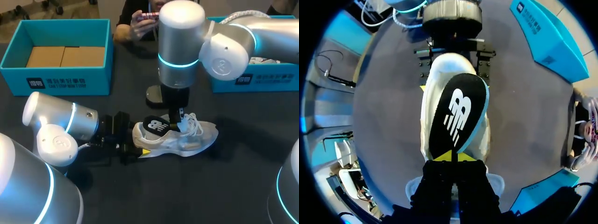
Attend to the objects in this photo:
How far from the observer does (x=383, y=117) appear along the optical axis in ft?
0.714

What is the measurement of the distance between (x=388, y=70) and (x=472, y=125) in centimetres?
28.4

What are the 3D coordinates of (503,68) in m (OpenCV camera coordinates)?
(0.119, -0.113, 0.202)

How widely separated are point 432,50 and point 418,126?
6.36 inches

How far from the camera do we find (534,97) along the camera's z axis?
0.198m

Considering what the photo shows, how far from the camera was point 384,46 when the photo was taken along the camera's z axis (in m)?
0.221

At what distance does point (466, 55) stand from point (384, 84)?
0.234m

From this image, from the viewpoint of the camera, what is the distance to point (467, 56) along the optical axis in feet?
0.680

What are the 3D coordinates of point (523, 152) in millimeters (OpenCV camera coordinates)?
(178, 99, 200)

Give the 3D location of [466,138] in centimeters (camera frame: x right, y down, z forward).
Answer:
(1.1, 2.2, 9.2)

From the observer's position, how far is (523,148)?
19.9 centimetres

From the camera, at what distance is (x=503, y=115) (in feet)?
0.666

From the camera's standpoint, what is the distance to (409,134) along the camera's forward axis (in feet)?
0.700

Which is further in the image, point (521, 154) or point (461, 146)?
point (521, 154)

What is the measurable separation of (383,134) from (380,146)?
0.154 feet

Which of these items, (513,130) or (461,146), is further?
(513,130)

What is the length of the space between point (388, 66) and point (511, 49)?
0.360m

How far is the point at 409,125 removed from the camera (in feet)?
0.700

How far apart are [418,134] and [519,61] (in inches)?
12.85

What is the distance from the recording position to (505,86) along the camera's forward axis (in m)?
0.202

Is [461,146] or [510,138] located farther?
[510,138]
